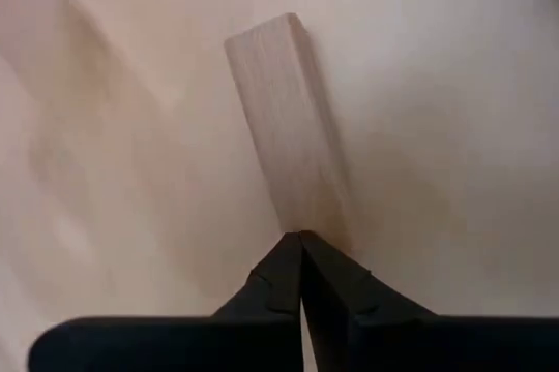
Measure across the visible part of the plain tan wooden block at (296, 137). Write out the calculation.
True span ≈ 2.5 cm
Edges: (255, 149), (332, 127)
Span in pixels = √((332 − 255)² + (149 − 127)²) = 80 px
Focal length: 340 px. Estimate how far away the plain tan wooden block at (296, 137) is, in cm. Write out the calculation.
Depth = focal length × true span ÷ span in pixels = 340 × 2.5 ÷ 80 = 10.6 cm
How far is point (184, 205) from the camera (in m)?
0.129
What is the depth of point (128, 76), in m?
0.125
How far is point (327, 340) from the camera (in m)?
0.074
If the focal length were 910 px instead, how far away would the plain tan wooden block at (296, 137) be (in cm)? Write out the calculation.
Depth = focal length × true span ÷ span in pixels = 910 × 2.5 ÷ 80 = 28.4 cm
